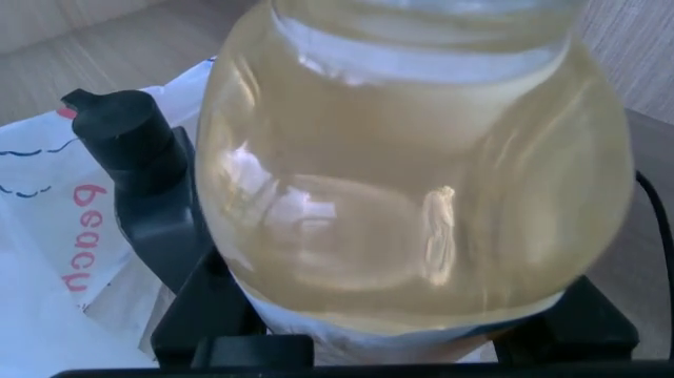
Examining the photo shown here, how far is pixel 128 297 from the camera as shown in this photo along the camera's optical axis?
8.13 inches

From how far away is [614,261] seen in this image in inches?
9.33

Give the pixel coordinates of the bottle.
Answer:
[410, 167]

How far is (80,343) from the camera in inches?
5.54

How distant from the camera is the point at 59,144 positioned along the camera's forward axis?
188mm

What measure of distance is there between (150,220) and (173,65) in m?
0.339

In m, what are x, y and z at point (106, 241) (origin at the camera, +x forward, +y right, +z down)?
(0.209, -0.141, 0.032)

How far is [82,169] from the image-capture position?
20.1 cm

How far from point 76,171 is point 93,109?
0.086m

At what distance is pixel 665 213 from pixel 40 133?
1.402 feet

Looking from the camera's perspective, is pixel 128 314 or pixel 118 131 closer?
pixel 118 131

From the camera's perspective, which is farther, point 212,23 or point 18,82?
point 212,23

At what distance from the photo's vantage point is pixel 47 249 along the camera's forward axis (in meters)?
0.187

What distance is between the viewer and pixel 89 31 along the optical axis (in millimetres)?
489

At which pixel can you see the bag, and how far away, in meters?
(63,262), 0.195 meters

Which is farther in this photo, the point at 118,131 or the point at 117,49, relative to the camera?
the point at 117,49

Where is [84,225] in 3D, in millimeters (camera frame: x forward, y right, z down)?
(205, -151, 22)

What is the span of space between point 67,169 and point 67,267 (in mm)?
57

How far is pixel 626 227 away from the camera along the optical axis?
25.7 centimetres
